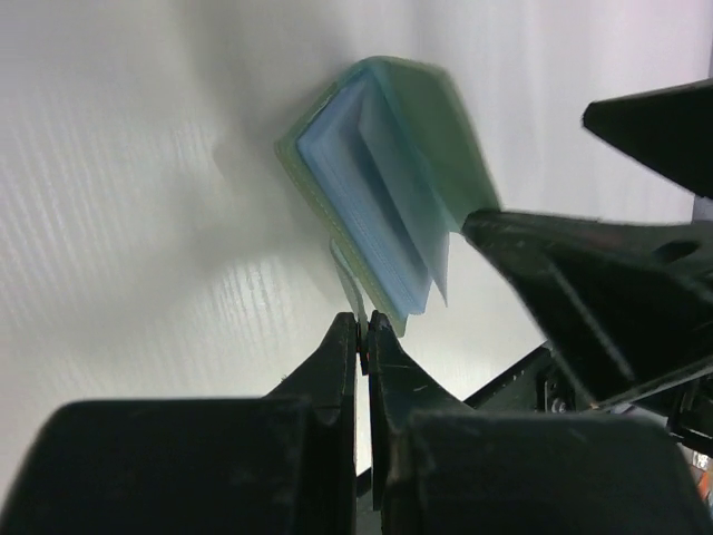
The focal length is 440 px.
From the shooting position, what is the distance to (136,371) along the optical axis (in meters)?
0.164

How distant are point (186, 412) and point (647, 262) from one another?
112 mm

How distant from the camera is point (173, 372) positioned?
0.172m

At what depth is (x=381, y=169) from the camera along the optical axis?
16.5cm

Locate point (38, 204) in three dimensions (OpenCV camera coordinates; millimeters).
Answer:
(-103, -20, 136)

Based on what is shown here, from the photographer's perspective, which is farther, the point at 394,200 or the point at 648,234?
the point at 394,200

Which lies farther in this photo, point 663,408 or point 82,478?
point 663,408

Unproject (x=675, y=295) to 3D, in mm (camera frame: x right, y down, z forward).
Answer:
(80, 7, 110)

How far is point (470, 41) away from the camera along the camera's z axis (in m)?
0.239

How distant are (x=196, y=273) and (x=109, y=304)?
32 mm

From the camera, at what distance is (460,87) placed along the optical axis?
0.791ft

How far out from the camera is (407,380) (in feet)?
0.288

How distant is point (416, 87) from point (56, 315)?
0.489 feet

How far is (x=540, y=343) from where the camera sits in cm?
35.1

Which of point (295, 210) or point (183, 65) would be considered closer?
point (183, 65)

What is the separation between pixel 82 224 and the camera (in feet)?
0.475

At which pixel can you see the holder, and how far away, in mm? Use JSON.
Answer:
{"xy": [379, 178], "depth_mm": 168}

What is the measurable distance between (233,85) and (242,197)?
0.141 ft
